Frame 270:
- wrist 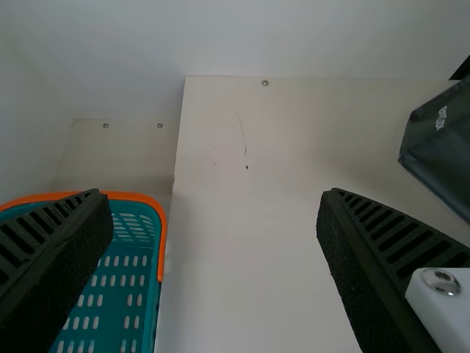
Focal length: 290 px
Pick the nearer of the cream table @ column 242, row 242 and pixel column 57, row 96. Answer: cream table @ column 242, row 242
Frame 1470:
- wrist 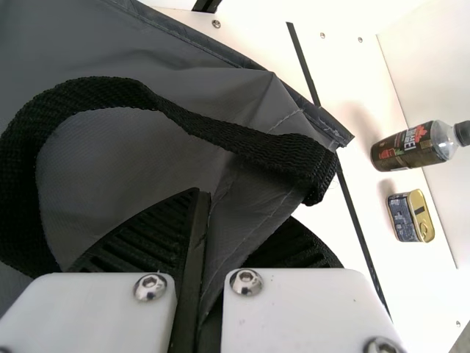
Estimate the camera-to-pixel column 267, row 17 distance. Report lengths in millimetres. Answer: 498
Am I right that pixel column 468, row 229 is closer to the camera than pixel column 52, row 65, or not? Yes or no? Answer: No
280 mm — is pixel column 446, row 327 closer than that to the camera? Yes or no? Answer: No
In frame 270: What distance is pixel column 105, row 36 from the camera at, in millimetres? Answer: 535
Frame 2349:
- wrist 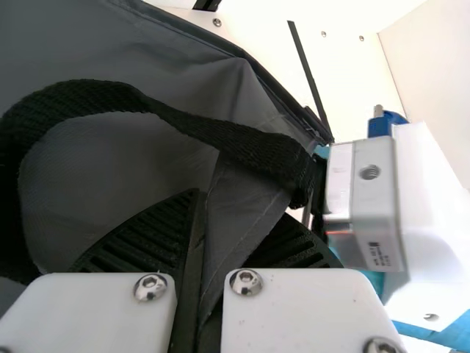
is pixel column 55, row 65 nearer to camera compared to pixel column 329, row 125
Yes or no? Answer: Yes
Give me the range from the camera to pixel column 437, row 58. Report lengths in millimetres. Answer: 610
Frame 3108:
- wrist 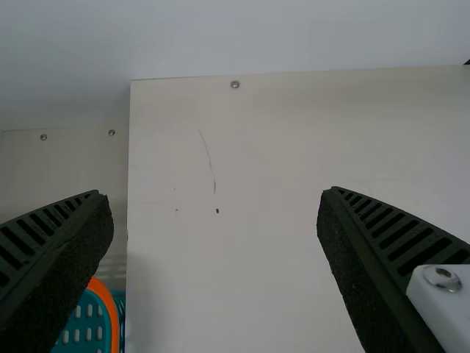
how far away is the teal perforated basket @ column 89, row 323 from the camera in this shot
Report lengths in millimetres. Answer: 366
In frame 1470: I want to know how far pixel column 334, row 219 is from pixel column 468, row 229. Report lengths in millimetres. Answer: 369
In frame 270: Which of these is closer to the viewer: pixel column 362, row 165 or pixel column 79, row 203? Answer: pixel column 79, row 203
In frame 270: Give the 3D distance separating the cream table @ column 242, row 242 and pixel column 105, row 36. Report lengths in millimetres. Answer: 453
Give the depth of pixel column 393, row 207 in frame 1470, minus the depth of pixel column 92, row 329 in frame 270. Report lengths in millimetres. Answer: 121
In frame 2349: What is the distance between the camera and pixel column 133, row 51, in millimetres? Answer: 332
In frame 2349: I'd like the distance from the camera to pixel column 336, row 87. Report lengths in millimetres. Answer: 556
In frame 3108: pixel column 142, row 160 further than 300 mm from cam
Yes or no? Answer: Yes
